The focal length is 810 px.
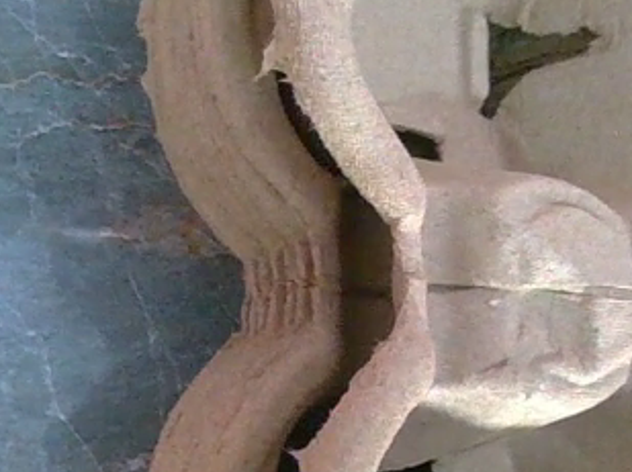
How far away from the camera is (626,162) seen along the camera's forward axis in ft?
0.483

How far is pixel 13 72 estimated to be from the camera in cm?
17.4

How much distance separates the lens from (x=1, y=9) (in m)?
0.175

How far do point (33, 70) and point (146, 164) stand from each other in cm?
2.8

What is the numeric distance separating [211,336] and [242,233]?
0.058 meters

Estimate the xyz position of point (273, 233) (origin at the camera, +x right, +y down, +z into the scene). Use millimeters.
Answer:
(-6, 0, 123)

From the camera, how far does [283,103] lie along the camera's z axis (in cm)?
11.6

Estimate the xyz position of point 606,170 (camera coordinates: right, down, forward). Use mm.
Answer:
(55, -12, 150)

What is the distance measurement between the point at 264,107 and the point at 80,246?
0.073 m

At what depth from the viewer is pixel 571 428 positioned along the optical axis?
156 millimetres

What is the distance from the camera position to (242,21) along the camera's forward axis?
0.368 ft

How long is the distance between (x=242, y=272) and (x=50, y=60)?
5.9cm

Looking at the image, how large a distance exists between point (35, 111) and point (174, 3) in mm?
70

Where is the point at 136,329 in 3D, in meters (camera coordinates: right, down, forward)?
(-0.038, 0.020, 0.173)

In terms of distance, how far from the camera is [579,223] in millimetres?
126

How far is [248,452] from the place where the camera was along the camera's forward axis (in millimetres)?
104

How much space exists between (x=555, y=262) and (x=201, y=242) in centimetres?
8.7

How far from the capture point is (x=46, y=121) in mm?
174
